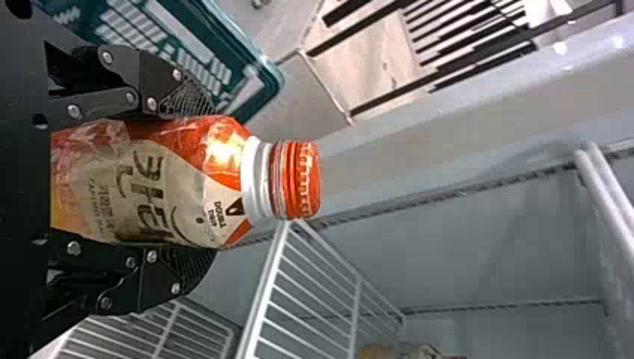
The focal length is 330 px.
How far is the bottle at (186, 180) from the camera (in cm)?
15.2
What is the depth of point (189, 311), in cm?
70.2
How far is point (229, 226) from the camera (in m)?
0.15
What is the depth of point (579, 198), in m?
0.30
